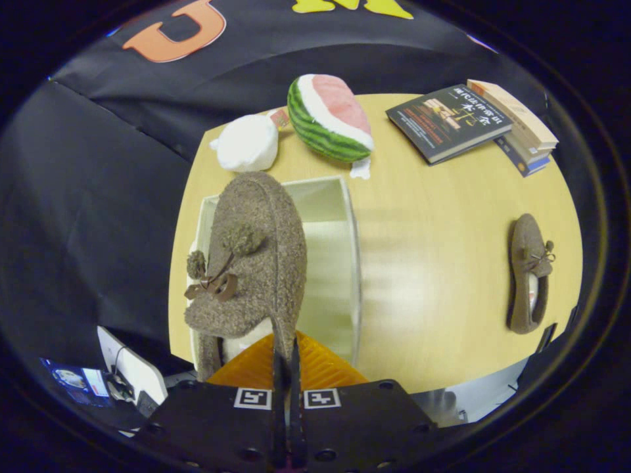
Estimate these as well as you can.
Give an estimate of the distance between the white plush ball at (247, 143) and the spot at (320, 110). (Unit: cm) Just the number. 16.6
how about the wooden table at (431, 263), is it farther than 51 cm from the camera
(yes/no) No
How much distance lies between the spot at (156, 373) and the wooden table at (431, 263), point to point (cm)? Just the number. 78.3
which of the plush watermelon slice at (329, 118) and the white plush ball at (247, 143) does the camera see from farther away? white plush ball
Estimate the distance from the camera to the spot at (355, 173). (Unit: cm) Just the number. 39.6
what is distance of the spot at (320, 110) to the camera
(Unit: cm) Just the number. 30.8
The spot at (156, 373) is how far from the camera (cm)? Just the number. 35.4
